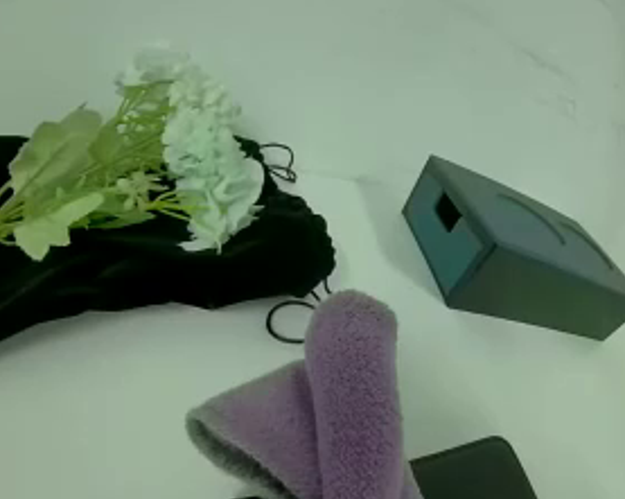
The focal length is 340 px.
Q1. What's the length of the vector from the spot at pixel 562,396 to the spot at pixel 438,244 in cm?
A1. 16.9

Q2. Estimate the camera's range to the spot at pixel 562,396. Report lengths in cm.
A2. 21.7

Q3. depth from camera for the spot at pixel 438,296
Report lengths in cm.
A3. 27.1

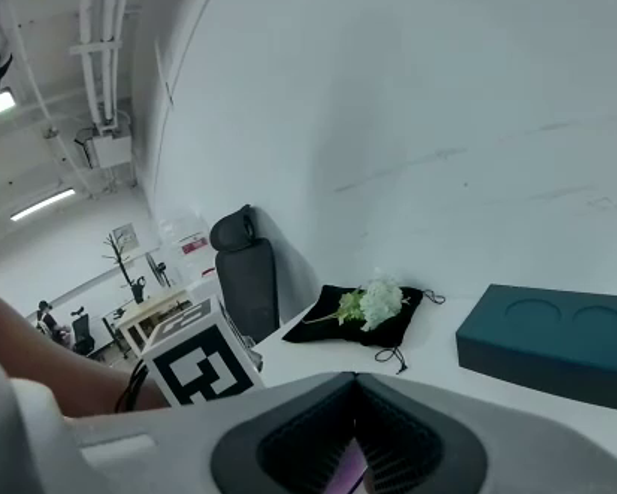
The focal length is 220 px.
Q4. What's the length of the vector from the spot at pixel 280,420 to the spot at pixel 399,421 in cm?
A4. 4.1

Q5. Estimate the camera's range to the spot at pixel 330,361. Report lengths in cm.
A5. 41.6

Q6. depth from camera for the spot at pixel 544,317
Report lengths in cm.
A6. 19.1

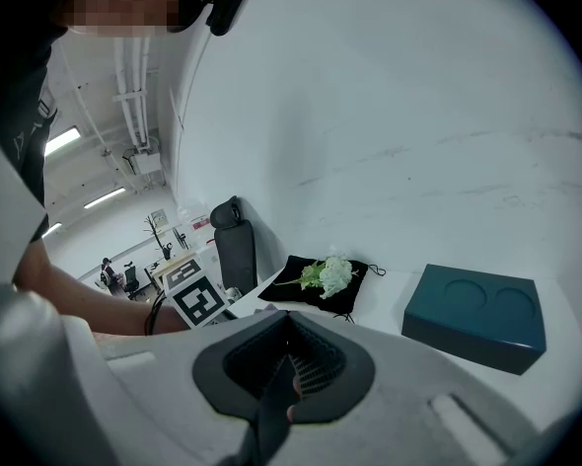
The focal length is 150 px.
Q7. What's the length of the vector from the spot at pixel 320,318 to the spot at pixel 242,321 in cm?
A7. 5.0

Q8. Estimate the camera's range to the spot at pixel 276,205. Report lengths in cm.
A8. 63.7

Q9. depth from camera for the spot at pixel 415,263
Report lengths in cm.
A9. 32.7

